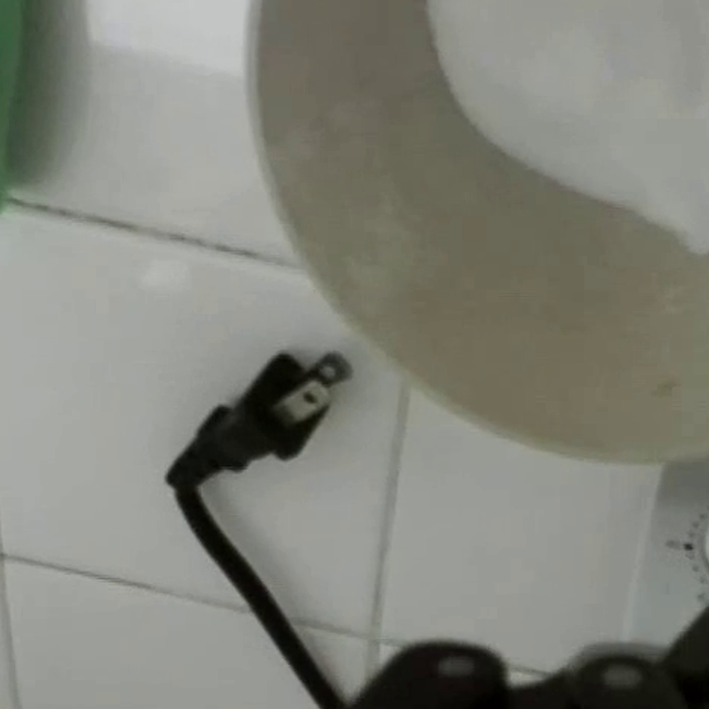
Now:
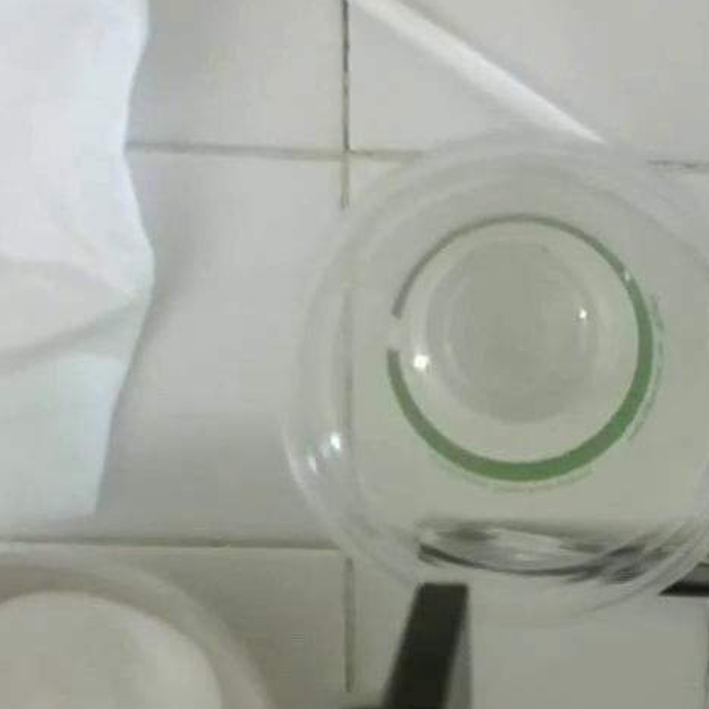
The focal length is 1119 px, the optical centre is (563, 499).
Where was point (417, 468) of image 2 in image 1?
out of view
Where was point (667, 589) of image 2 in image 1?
out of view
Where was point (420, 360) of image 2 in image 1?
out of view
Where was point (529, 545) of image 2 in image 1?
out of view
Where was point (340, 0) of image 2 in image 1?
out of view
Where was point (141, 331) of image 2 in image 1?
out of view
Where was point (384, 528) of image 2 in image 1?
out of view
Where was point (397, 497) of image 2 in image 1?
out of view
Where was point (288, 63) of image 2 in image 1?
out of view
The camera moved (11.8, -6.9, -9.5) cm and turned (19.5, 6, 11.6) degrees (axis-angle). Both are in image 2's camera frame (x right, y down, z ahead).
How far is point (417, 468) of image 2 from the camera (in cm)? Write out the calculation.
Match in image 1: out of view, so can't triangulate
Depth by eye ≈ 32.8 cm
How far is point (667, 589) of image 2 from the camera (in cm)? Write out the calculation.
Match in image 1: out of view, so can't triangulate
Depth by eye ≈ 33.6 cm
